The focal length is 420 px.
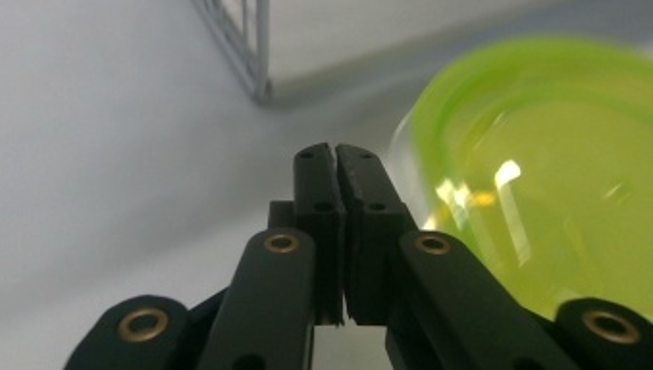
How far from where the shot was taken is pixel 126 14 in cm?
20.0

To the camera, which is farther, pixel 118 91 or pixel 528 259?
pixel 118 91

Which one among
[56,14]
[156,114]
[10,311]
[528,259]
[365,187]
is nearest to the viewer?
[365,187]

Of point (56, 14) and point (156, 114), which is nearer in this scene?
point (156, 114)

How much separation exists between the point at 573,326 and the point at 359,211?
0.135 feet

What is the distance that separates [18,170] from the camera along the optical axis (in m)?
0.150

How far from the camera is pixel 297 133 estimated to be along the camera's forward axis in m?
0.177

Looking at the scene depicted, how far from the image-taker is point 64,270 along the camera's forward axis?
13.4 cm

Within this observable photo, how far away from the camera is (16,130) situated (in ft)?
0.520

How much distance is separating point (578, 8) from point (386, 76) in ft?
0.453

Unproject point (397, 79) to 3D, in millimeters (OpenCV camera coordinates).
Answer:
(33, -50, 200)

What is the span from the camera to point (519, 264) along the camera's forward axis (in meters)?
0.149

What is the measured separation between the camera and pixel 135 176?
15.6 centimetres

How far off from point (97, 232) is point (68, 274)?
17 mm

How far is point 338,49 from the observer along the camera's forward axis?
0.604 feet

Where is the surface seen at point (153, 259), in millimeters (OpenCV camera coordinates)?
(-60, 26, 141)

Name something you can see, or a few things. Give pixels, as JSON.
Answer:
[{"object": "green bowl", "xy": [571, 182]}]

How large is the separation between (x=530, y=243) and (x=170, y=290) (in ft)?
0.422
